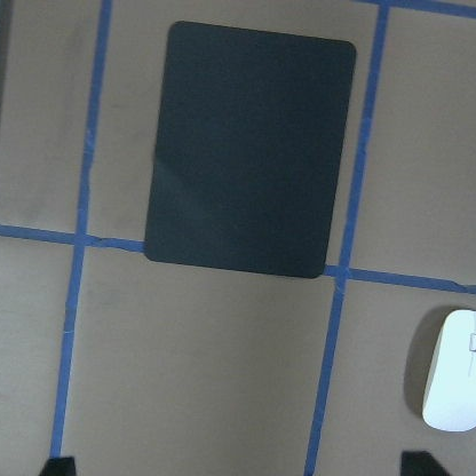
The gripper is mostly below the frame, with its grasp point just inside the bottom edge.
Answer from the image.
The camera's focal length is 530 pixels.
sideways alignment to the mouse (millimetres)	right: 230
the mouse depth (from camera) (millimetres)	471
